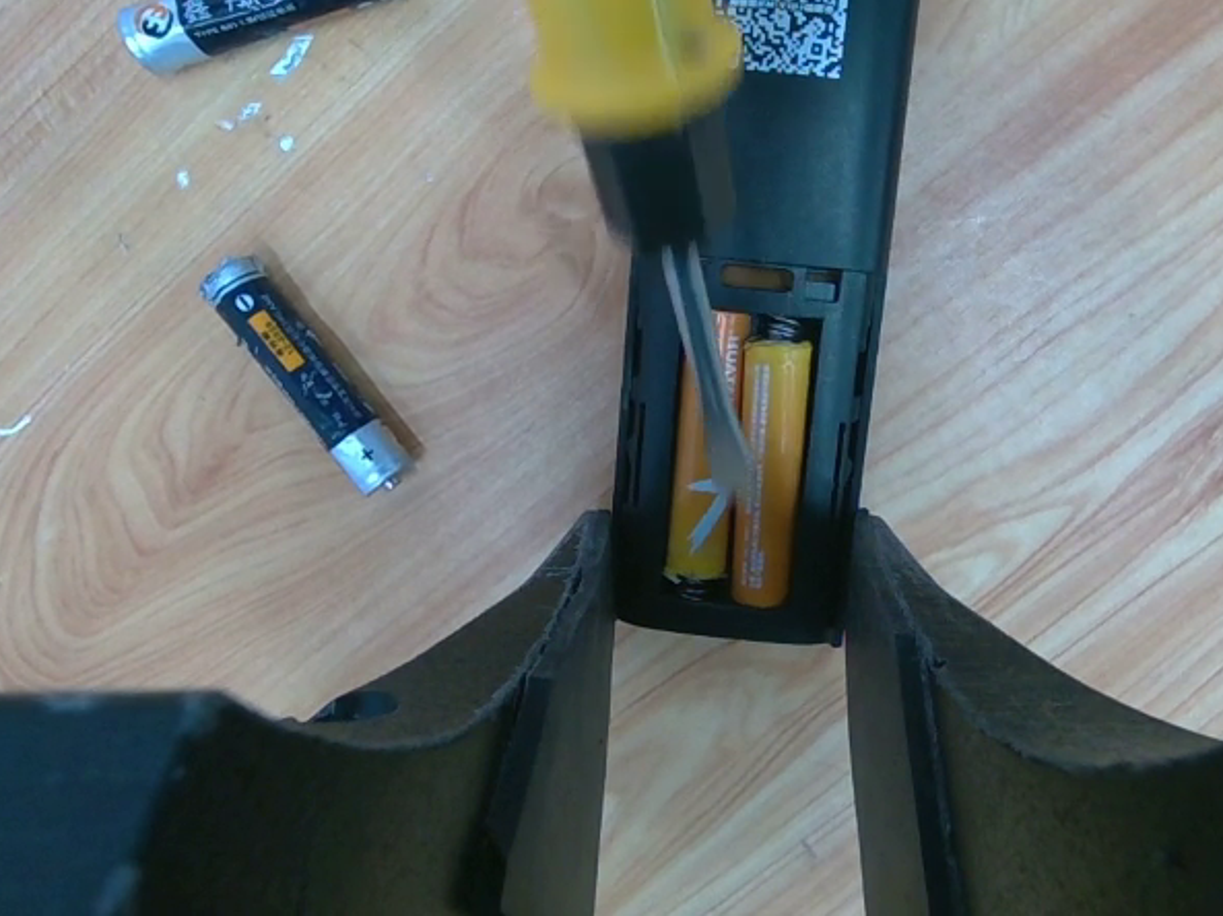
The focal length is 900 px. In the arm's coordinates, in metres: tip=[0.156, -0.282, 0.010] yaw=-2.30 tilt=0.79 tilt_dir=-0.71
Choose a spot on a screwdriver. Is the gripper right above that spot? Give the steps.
Screwdriver: at (640, 48)
Where the gripper would land: (735, 533)
Gap right in the picture ≈ -0.006 m
Gap up in the picture ≈ 0.055 m
Picture right, in the arm's axes = (cos(yaw), sin(yaw)) = (cos(-2.30), sin(-2.30)) = (-0.666, -0.746)
Picture up, in the arm's axes = (-sin(yaw), cos(yaw)) = (0.746, -0.666)
Move = gap right * picture right + gap up * picture up = -0.006 * (-0.666, -0.746) + 0.055 * (0.746, -0.666) = (0.045, -0.032) m
New position = tip + move = (0.156, -0.282) + (0.045, -0.032) = (0.201, -0.314) m
Distance to move = sqrt(0.045^2 + (-0.032)^2) = 0.055 m
Lined up (within 0.02 m)? 0.055 >= 0.02, so no
